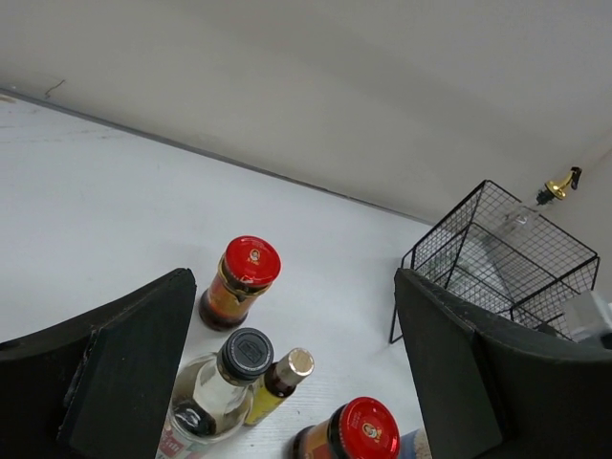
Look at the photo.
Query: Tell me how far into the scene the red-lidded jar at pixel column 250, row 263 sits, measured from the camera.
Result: 41.6 centimetres.
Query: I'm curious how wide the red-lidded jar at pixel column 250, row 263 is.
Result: 5.5 centimetres.
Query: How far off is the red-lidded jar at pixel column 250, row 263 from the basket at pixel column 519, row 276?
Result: 80.8 centimetres.
